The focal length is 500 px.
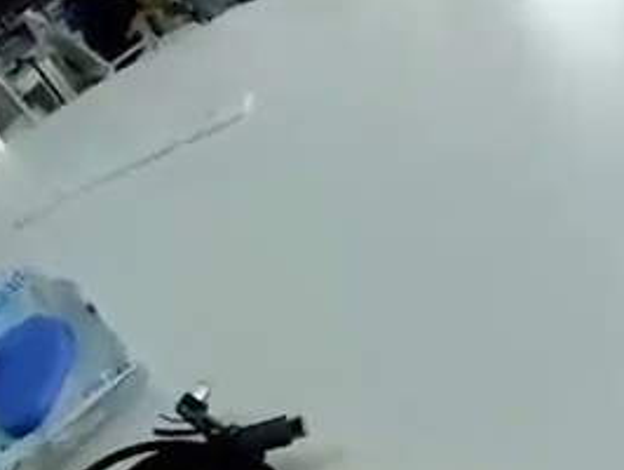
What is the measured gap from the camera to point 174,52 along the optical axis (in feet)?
2.785

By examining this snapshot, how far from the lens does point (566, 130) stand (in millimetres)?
252

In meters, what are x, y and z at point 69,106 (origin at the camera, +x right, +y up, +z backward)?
(-0.510, 0.294, -0.960)

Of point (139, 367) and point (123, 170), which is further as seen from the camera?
point (123, 170)

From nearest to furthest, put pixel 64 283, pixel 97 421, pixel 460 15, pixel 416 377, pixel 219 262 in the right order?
pixel 416 377, pixel 97 421, pixel 219 262, pixel 64 283, pixel 460 15

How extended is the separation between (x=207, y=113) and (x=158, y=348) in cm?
30.4

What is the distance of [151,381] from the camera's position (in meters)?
0.226

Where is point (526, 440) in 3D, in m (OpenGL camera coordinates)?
(0.074, -0.063, -0.142)

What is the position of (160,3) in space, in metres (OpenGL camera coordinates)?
(-0.818, 1.406, -2.631)

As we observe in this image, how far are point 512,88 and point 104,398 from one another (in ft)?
1.009

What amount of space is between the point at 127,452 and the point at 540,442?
15.5cm

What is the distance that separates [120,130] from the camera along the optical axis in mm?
596

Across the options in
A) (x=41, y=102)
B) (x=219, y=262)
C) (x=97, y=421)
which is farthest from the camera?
(x=41, y=102)

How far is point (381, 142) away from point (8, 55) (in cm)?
351.3

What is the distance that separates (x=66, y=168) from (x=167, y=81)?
208mm

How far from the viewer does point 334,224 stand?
0.266 metres

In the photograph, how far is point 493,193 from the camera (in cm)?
23.7

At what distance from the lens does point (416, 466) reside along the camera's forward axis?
0.492ft

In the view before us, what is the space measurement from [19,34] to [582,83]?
3.677 meters

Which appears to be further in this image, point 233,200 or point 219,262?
point 233,200

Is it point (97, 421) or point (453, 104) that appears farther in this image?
point (453, 104)

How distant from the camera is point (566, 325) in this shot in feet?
0.551

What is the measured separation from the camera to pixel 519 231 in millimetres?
212
